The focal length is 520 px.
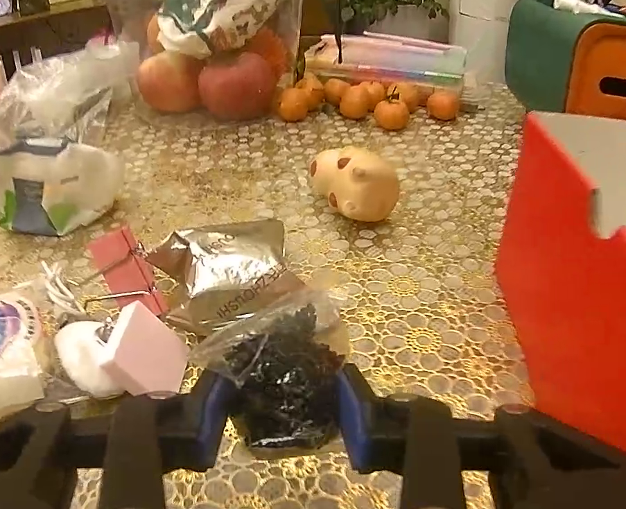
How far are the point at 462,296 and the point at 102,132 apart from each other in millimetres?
398

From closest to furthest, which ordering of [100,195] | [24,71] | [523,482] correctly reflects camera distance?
[523,482], [100,195], [24,71]

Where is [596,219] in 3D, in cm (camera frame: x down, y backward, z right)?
(-1.5, -19.5, 12.0)

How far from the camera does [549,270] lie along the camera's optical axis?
23.7 cm

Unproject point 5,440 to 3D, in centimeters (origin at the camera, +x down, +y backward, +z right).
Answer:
(3.1, -7.1, -5.1)

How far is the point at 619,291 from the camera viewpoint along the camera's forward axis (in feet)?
0.555

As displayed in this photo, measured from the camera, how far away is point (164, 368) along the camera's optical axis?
248mm

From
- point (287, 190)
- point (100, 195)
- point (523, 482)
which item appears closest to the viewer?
point (523, 482)

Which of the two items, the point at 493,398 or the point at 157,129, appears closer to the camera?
the point at 493,398

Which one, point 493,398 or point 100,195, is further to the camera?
point 100,195

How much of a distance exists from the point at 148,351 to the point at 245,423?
13.0cm

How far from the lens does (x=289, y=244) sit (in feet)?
1.171

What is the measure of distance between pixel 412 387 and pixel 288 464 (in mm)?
75

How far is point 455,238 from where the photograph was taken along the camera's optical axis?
0.362m

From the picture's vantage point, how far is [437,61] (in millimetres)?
556

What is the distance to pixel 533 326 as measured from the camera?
0.256 metres

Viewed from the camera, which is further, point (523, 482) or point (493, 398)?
point (493, 398)

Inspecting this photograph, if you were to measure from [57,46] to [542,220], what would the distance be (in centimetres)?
193.9

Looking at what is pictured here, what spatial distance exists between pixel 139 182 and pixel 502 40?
4.953 feet

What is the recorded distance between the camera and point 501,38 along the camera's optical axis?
5.050ft

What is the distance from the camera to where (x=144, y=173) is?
0.451 metres

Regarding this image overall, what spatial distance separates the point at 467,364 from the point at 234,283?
0.132 meters

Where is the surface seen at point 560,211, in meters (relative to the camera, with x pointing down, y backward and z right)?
(-0.020, -0.226, 0.118)
